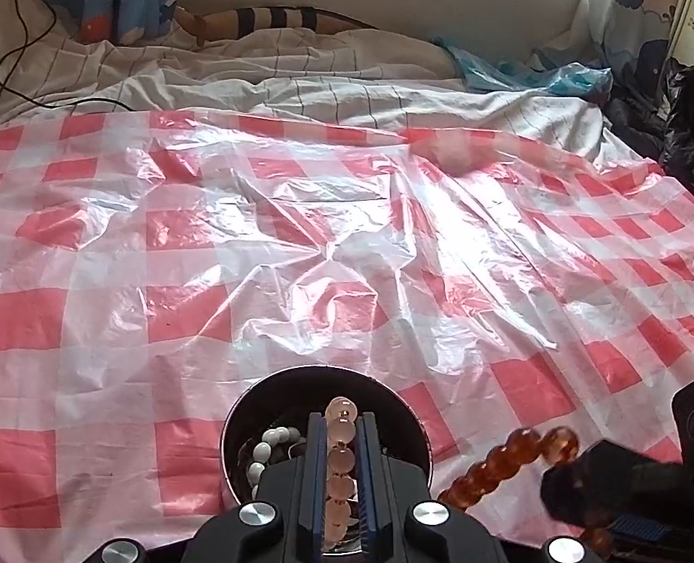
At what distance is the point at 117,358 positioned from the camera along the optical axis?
232mm

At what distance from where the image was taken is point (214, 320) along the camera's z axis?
11.01 inches

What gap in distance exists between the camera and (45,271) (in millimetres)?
265

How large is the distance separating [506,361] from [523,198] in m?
0.33

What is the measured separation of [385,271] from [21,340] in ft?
0.89

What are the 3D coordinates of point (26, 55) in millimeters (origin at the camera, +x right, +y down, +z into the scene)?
(-492, -368, 492)

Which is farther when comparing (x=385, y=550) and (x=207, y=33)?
(x=207, y=33)

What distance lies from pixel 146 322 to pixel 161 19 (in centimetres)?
70.6

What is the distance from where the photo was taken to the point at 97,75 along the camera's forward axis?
56.8 cm

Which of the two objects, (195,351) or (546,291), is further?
(546,291)

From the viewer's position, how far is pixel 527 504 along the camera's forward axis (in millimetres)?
221

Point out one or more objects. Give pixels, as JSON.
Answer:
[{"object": "pale pink bracelet", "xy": [339, 459]}]

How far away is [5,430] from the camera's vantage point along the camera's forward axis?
17.3 centimetres

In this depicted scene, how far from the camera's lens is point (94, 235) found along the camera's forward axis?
12.62 inches

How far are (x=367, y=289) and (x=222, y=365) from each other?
13.6cm

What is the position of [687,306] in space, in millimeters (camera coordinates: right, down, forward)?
(445, 22, 454)

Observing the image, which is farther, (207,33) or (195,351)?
(207,33)

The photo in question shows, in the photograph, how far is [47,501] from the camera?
6.29 inches
